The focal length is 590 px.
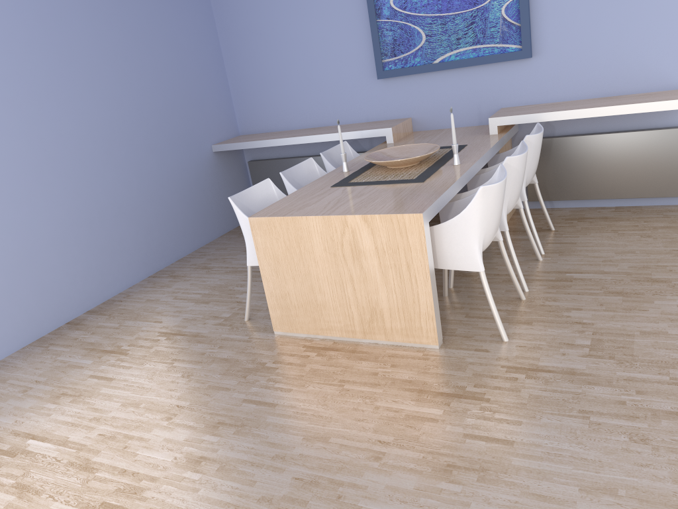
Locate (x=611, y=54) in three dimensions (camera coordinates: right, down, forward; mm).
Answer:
(1947, -1426, 4195)

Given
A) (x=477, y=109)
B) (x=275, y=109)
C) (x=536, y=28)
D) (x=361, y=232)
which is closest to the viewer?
(x=361, y=232)

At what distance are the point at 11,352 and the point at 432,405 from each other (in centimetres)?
282

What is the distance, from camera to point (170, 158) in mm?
5034

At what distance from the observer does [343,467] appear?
88.6 inches

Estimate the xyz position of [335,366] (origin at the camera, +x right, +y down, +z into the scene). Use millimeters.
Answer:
(-18, 568, 2971)

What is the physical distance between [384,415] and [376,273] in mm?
743

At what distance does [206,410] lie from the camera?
2787 millimetres

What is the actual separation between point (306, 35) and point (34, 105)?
234cm

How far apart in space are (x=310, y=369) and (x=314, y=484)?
84 centimetres

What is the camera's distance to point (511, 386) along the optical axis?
2562 mm

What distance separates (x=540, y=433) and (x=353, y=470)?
0.73 m

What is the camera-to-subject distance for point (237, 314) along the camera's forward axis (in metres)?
3.80

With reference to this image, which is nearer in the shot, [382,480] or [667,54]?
[382,480]

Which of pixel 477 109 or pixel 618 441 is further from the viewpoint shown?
pixel 477 109

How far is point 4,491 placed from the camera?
2460 millimetres

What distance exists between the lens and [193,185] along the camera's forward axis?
5293 mm

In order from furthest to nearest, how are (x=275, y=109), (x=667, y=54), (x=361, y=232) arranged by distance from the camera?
(x=275, y=109), (x=667, y=54), (x=361, y=232)

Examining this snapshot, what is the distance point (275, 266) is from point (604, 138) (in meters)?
2.72

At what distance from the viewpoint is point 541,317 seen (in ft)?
10.2

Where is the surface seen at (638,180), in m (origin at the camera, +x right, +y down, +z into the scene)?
(2.22, -0.55, 4.35)

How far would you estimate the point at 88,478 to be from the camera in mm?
2450

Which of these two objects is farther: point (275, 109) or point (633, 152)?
point (275, 109)
